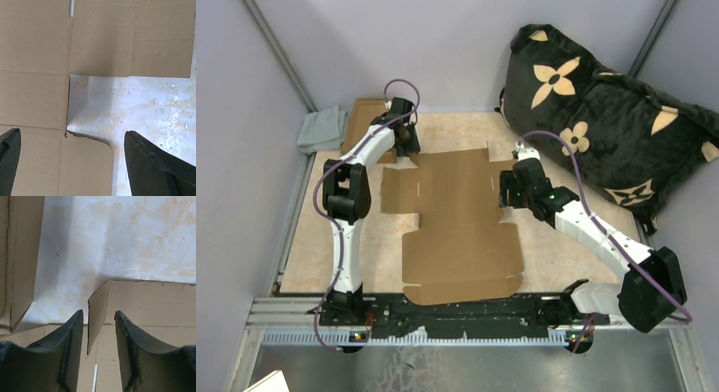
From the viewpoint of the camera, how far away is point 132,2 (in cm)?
25.9

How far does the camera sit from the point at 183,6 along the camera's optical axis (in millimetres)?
256

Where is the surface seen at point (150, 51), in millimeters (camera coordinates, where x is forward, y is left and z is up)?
(261, -53, 47)

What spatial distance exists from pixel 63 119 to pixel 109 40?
0.319 ft

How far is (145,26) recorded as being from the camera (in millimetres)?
260

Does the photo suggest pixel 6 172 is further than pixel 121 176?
No

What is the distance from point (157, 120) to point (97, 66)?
8.5cm

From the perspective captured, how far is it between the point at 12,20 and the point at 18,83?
0.228 feet

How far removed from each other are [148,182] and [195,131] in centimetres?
17.7

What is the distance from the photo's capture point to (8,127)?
276 mm

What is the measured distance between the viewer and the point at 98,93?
26.7cm

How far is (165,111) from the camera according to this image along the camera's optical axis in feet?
0.865

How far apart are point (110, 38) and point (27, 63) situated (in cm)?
9.3

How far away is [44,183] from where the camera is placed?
0.277 metres

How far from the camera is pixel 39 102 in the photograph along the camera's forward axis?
0.272 meters

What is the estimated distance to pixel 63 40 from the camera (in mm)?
266

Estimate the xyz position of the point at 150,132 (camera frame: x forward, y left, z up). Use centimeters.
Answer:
(26.6, -5.5, -3.6)

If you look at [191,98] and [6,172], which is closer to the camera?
[6,172]

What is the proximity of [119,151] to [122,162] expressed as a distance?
0.012 metres

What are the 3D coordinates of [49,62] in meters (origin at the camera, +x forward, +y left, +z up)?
(0.268, 0.053, 0.039)

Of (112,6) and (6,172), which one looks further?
(112,6)
